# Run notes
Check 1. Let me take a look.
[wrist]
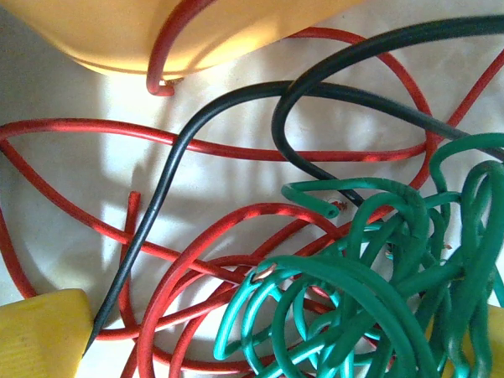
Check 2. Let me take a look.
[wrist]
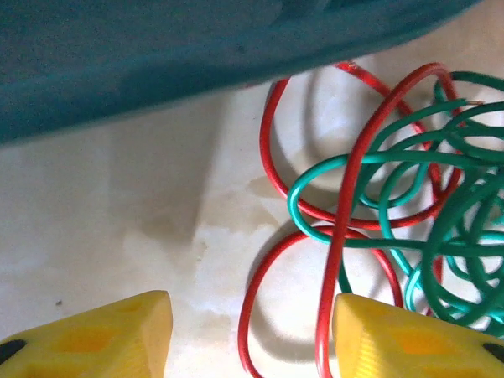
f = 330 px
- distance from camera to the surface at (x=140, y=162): 0.10 meters
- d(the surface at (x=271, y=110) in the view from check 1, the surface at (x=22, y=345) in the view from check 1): 0.09 meters
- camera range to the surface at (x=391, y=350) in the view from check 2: 0.06 meters
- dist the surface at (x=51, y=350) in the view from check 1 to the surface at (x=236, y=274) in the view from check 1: 0.05 meters
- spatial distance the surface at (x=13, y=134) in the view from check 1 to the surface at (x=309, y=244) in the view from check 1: 0.10 meters
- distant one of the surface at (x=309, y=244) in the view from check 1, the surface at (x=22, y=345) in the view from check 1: the surface at (x=309, y=244) in the view from check 1
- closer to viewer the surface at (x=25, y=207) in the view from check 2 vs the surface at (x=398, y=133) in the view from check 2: the surface at (x=25, y=207) in the view from check 2
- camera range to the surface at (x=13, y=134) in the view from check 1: 0.10 meters
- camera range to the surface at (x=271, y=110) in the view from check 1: 0.11 meters
